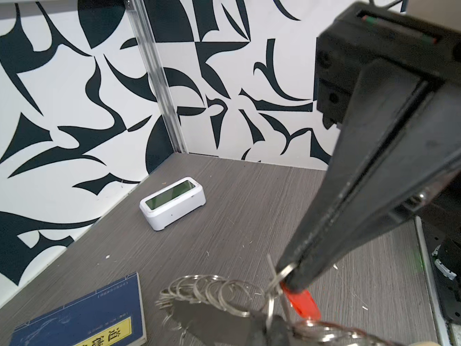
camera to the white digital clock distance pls 20.4 inches
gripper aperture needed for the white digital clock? 3.2 inches
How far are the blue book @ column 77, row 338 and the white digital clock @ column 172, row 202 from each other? 10.4 inches
